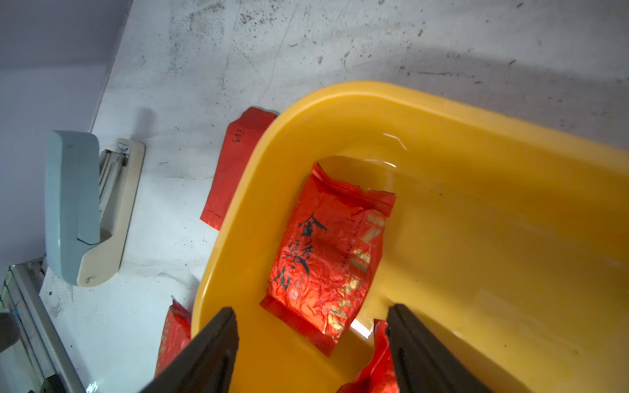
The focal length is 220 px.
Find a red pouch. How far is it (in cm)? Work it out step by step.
Position in the image: (328, 257)
Edge pixels: (298, 332), (356, 186)
Apparent size = √((356 - 298)² + (332 - 186)²) = 157 px
Physical size ≈ 9.2 cm
Depth = focal length · physical size / apparent size = 220 · 9.2 / 157 = 12.9 cm
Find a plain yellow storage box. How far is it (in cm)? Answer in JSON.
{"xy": [505, 259], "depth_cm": 11.3}
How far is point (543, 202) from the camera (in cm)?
9.3
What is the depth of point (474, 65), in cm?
12.8
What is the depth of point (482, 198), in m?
0.117
